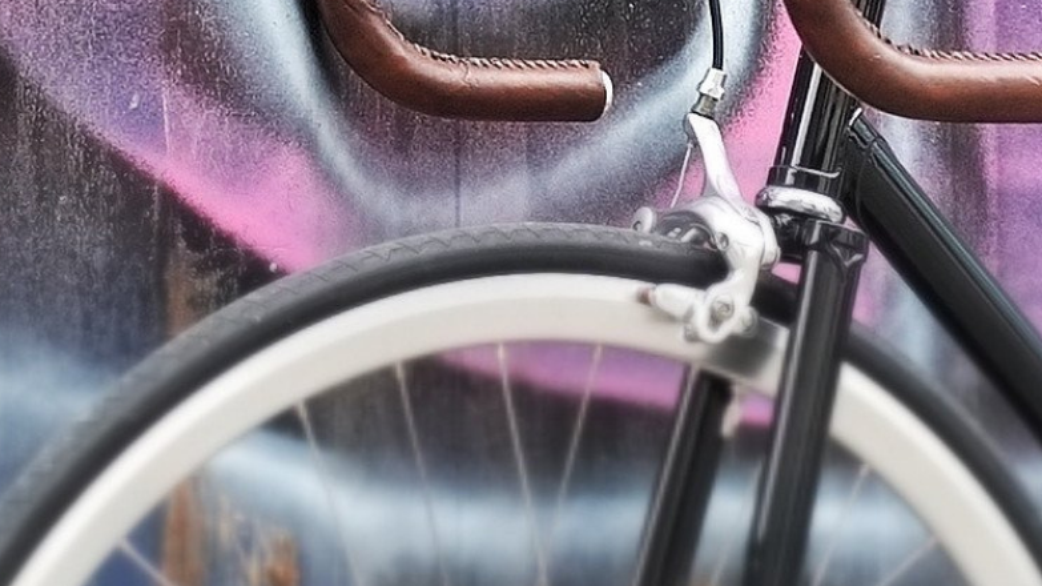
Prompt: farther from camera: the chrome brake caliper than the spot at pixel (410, 159)? True or false?
Response: False

Prompt: What distance separates the spot at pixel (121, 8) from the camera? [m] Round it.
Response: 1.4 m

Prompt: From where this photo was taken, how far away is the spot at pixel (341, 348)? [m] Round it.
Response: 1.0 m

Prompt: Looking at this photo, what's the depth of the spot at pixel (173, 251)? [m] Round it.
Response: 1.4 m

